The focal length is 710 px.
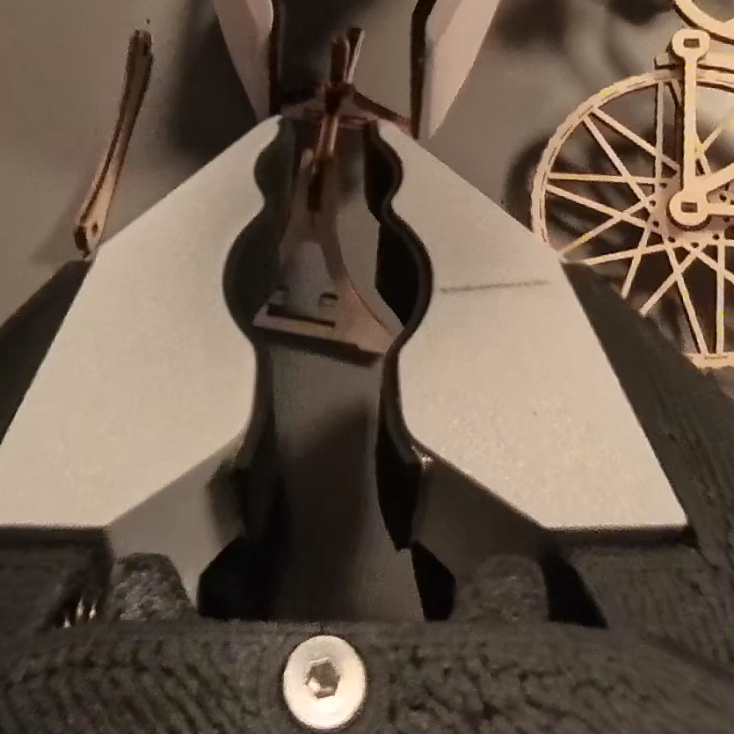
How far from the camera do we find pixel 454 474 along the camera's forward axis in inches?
2.89

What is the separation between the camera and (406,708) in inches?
2.22

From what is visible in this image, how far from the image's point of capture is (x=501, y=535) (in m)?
0.073

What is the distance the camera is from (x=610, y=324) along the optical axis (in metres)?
0.088

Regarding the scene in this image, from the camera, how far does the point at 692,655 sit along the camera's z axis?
0.208 ft

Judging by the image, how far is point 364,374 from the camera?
157 millimetres

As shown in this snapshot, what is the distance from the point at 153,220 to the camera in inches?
3.94

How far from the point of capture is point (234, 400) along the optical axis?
0.079 meters
